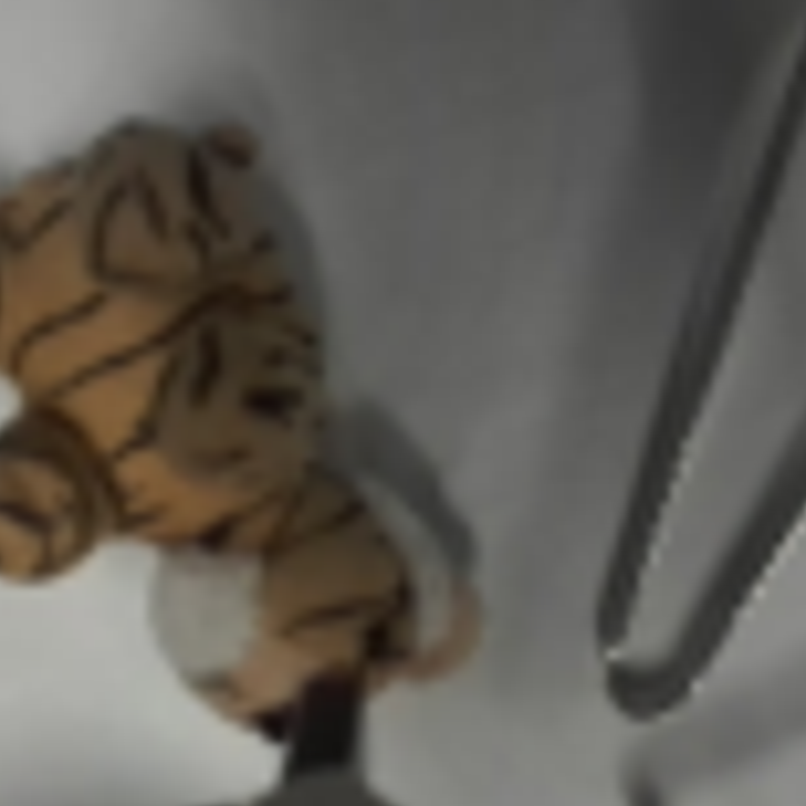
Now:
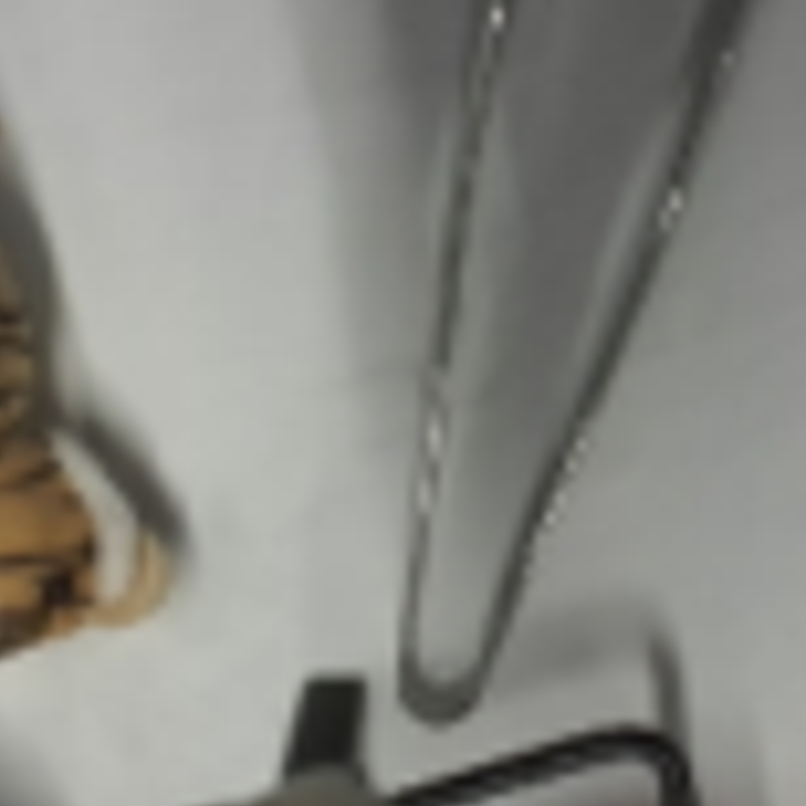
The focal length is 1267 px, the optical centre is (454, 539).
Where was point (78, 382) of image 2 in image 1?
[357, 418]
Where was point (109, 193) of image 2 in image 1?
[385, 209]
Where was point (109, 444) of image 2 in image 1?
[403, 480]
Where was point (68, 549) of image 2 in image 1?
[384, 595]
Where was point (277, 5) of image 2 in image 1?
out of view
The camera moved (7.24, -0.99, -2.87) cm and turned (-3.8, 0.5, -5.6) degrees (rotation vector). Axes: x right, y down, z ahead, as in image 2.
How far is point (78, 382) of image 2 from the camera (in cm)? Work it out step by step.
Match in image 1: (357, 418)
Lens distortion: small
Without the rotation = (357, 418) rotated by (3.8, -0.5, 5.6) degrees = (361, 323)
Parallax in x = 361 - 78 = 283 px
Pixels from centre = 361 - 454 = -93 px
Depth = (focal length * move right - pixels from centre * move ahead) / parallax = (1267 * 7.24 - (-93) * (-2.87)) / 283 = (9173.08 - 266.91) / 283 = 8906.17 / 283 = 31.5 cm
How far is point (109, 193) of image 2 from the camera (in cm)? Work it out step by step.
Match in image 1: (385, 209)
Lens distortion: small
Without the rotation = (385, 209) rotated by (3.8, -0.5, 5.6) degrees = (410, 112)
Parallax in x = 410 - 109 = 301 px
Pixels from centre = 410 - 454 = -44 px
Depth = (focal length * move right - pixels from centre * move ahead) / parallax = (1267 * 7.24 - (-44) * (-2.87)) / 301 = (9173.08 - 126.28) / 301 = 9046.8 / 301 = 30.1 cm
